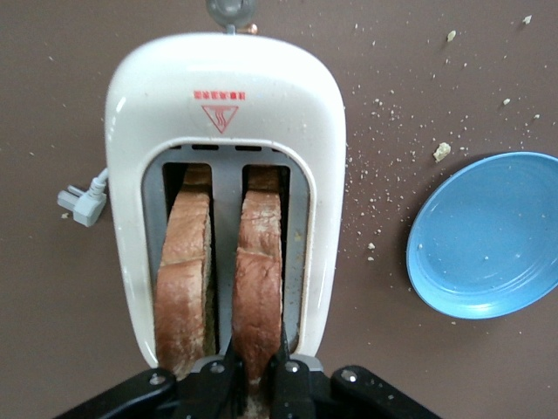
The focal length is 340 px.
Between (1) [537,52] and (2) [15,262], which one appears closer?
(1) [537,52]

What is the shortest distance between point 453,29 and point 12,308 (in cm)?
54.1

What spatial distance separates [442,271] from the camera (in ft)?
1.275

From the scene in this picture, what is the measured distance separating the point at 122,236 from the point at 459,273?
0.362 metres

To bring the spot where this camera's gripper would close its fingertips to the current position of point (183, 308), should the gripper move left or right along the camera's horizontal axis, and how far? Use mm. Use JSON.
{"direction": "left", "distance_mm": 27}

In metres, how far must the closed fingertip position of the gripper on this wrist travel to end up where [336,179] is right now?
0.092

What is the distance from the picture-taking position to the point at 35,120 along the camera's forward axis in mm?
308

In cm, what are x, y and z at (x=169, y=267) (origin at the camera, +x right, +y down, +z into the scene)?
(-4.5, 2.2, 13.6)

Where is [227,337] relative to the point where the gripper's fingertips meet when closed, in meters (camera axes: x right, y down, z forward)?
(-0.024, 0.018, 0.053)

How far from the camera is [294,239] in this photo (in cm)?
19.2

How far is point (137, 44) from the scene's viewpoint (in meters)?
0.289

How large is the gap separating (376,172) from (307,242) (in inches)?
7.22

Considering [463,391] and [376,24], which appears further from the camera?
[463,391]

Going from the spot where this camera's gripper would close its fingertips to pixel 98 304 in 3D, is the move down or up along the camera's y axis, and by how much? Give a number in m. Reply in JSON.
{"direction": "down", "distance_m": 0.042}

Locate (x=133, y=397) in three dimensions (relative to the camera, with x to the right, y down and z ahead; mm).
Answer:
(-44, 55, 100)

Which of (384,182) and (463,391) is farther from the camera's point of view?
(463,391)

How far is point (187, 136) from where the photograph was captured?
164mm

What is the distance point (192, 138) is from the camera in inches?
6.47

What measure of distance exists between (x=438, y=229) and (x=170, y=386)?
0.333 m

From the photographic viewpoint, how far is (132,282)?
0.197 m

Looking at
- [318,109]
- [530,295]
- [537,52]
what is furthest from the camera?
[530,295]

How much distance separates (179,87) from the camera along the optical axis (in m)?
0.154

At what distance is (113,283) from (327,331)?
25.8 cm

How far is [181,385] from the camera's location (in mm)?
113

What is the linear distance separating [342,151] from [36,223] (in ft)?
1.089

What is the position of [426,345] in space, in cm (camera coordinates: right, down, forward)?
(18.8, 17.2, 43.7)

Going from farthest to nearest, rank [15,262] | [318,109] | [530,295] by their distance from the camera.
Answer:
[530,295]
[15,262]
[318,109]
